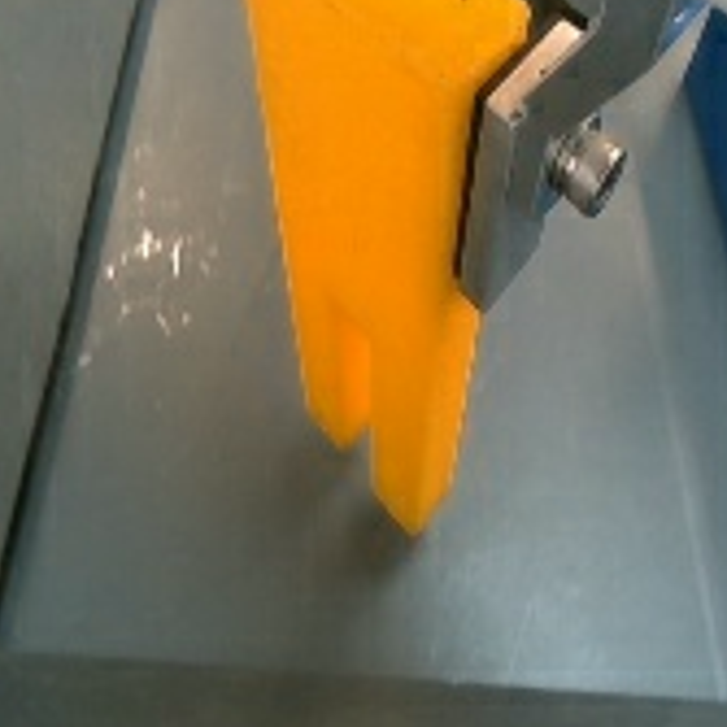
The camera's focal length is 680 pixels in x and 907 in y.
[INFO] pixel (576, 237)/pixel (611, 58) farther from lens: pixel (576, 237)
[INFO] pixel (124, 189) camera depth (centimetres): 31.5
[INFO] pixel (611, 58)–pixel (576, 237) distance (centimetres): 22.1
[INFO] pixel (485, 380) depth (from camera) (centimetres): 28.0
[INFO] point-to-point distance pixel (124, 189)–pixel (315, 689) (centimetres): 19.2
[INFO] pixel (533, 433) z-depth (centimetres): 27.2
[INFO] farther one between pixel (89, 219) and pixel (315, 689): pixel (89, 219)
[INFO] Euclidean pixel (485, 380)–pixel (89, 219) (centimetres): 18.7
